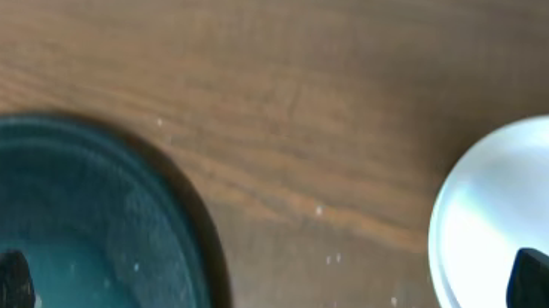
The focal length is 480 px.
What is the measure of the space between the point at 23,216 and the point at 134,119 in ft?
0.380

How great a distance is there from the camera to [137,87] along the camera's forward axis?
414 mm

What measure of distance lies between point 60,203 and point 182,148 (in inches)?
4.16

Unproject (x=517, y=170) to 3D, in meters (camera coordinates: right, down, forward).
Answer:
(0.169, 0.011, 0.341)

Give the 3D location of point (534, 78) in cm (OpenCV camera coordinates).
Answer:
(20.5, -6.0, 37.9)

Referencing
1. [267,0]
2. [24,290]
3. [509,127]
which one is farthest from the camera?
[267,0]

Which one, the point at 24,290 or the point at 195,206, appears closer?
the point at 24,290

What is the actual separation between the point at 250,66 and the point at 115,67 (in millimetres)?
123

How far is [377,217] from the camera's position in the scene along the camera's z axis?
0.358 m

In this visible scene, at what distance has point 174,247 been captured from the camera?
0.359m

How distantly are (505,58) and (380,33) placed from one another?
3.98 inches

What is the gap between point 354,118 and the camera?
38.5 cm

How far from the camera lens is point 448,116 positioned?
37.7 cm

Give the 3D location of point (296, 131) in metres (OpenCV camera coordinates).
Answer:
(0.018, -0.018, 0.386)

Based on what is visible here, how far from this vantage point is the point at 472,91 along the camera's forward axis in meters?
0.381

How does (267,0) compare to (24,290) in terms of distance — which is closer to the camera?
(24,290)

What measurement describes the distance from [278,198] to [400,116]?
0.115 metres

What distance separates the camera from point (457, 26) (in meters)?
0.401

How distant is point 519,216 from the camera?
0.338 meters

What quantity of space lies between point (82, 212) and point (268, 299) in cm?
16.0

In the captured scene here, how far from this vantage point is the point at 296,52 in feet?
1.341

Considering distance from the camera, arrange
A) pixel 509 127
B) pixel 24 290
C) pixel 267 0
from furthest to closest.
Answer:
pixel 267 0
pixel 509 127
pixel 24 290
